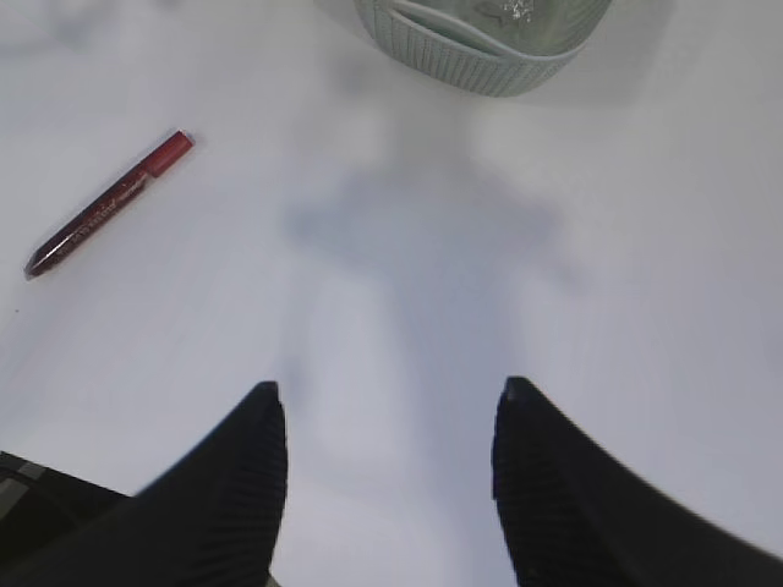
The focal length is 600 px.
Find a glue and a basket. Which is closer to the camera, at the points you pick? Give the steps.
Glue: at (110, 206), depth ≈ 37.8 cm
Basket: at (471, 55), depth ≈ 33.7 cm
Depths: 33.7 < 37.8
Answer: basket
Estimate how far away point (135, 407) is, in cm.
37.6
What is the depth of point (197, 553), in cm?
6.9
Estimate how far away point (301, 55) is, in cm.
40.7
